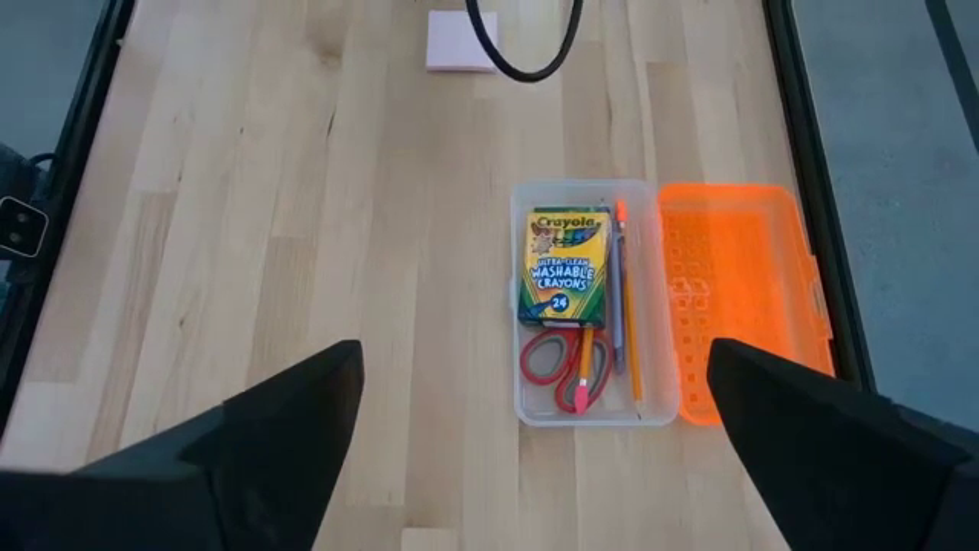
Should the camera swing left or right to bring the orange lid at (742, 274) toward the centre of the view?
Right
Pushing the orange lid rightward: does that bring it nearer the image centre?
No
